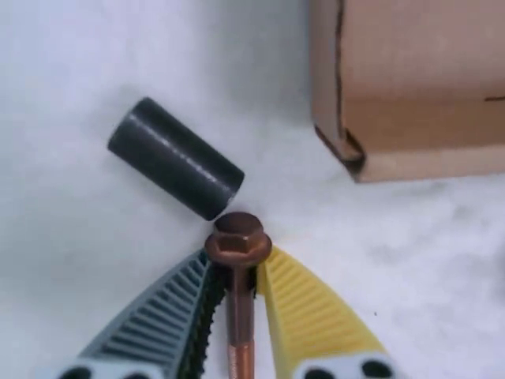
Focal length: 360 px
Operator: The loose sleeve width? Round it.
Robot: 2cm
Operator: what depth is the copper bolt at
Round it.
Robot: 12cm
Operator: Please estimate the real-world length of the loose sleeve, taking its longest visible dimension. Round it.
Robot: 4cm
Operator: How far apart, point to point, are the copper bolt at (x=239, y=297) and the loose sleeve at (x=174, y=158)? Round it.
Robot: 5cm
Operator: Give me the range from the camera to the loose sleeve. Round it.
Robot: 10cm
